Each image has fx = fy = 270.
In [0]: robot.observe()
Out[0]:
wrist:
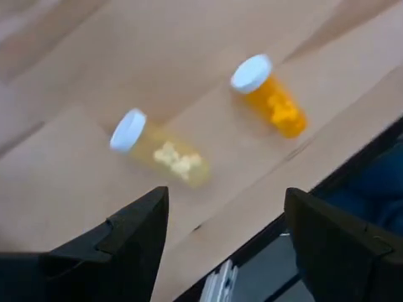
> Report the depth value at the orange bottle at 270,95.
18.8 cm.
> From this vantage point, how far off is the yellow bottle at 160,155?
19.5 cm.
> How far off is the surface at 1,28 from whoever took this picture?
14.0 cm.
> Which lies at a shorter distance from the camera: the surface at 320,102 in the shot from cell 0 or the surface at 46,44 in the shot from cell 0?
The surface at 46,44 in the shot from cell 0.
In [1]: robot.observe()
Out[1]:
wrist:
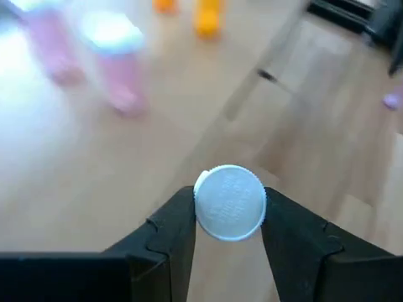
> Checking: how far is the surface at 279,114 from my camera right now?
39.7 cm.
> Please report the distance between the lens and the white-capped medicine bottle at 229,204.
9.1 cm.
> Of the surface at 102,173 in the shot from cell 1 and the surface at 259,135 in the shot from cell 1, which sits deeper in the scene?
The surface at 259,135 in the shot from cell 1.
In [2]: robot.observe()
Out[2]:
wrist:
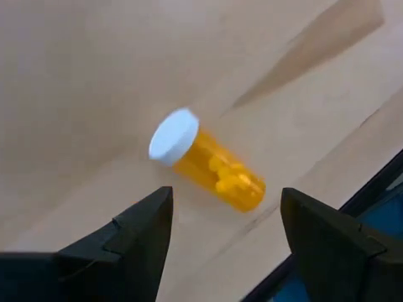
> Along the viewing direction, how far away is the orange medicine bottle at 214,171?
13.4 cm.
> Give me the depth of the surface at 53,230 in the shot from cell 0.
19.0 cm.
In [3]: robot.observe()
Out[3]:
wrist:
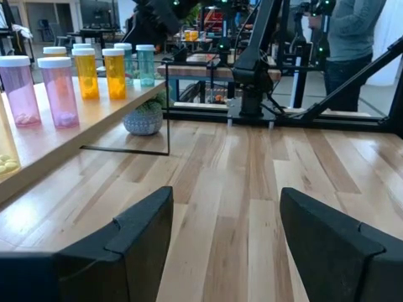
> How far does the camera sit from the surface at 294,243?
9.3 cm.
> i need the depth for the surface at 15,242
32.2 cm.
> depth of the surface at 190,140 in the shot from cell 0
19.8 cm.
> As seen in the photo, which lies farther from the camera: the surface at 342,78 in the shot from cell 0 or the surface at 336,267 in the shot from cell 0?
The surface at 342,78 in the shot from cell 0.
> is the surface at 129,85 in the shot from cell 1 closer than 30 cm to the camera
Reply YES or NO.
YES.
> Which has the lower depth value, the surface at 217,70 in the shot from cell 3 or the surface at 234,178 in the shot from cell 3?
The surface at 234,178 in the shot from cell 3.
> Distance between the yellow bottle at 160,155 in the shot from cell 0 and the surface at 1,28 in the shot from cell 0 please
11.3 cm.
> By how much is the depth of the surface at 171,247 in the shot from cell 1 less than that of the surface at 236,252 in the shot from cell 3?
24.8 cm.
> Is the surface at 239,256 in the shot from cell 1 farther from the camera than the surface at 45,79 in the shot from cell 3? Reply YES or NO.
YES.
